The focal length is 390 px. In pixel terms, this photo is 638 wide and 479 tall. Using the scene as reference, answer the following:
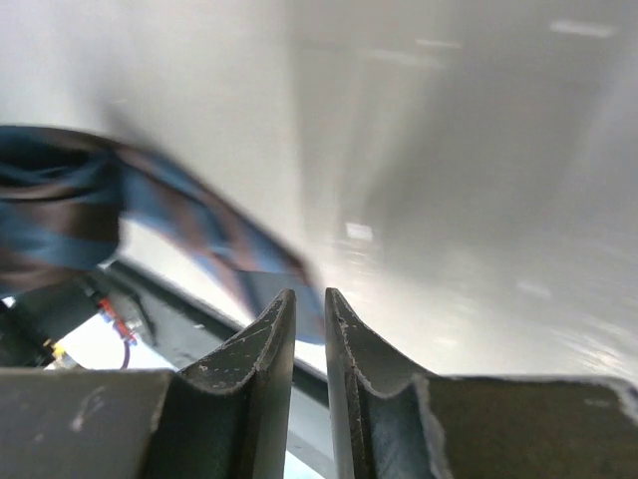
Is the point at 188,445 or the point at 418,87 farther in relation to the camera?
the point at 418,87

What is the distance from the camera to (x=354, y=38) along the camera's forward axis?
107 millimetres

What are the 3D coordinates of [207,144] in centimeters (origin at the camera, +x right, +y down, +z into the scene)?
(-4.9, -4.4, 17.2)

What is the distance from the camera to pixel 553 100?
0.088 m

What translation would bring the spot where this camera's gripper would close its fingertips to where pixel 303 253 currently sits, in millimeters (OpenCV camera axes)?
(-3, -15, 29)

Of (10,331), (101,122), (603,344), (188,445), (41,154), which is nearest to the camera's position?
(188,445)

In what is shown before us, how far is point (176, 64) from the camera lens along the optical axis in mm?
154

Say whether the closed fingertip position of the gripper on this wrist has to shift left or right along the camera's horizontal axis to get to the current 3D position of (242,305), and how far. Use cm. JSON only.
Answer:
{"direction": "left", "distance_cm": 4.1}

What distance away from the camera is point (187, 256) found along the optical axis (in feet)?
0.823

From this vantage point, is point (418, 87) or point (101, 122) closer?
point (418, 87)

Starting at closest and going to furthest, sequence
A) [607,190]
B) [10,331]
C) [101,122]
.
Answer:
[607,190] → [101,122] → [10,331]

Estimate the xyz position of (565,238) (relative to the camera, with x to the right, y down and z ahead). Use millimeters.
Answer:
(67, -1, 105)

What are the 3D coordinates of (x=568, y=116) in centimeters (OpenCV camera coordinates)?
(5.7, -2.9, 8.8)

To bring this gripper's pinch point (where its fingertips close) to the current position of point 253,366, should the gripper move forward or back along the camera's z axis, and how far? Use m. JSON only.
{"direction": "back", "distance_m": 0.072}

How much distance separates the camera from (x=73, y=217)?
0.598ft

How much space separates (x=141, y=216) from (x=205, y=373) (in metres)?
0.165

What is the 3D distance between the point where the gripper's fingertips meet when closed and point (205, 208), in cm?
8.0

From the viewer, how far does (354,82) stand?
0.377 feet

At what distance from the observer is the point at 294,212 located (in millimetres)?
165

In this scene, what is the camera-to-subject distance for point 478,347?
0.484 feet

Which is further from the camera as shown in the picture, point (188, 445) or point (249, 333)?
point (249, 333)

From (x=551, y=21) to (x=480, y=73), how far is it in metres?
0.017

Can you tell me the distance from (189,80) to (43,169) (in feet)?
0.281

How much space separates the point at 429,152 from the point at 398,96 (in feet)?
0.060

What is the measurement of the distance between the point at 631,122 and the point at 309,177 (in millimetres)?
96

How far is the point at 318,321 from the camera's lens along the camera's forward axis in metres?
0.199

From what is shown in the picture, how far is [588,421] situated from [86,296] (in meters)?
0.450
